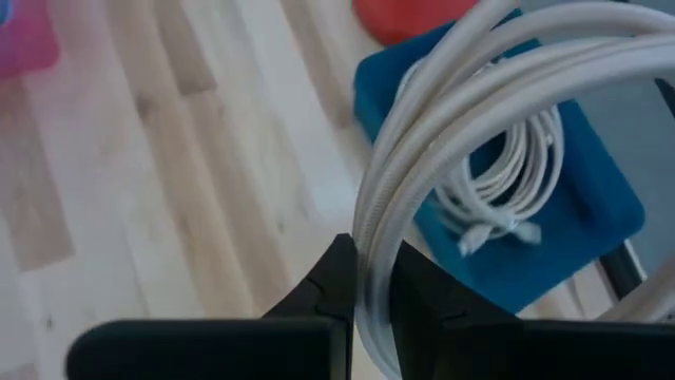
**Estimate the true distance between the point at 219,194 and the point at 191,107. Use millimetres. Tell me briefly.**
The estimated distance from the point at 191,107 to the point at 219,194 is 95 millimetres.

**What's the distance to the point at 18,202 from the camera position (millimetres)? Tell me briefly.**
The range from the camera to the point at 18,202 is 309 millimetres.

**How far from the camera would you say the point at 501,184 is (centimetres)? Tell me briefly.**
Looking through the camera, the point at 501,184 is about 32.9 centimetres away.

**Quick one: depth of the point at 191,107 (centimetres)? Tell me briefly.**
The distance from the camera to the point at 191,107 is 34.5 centimetres.

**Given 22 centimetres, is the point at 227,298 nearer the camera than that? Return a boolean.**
False

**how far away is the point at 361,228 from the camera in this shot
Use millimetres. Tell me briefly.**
The depth of the point at 361,228 is 95 millimetres.

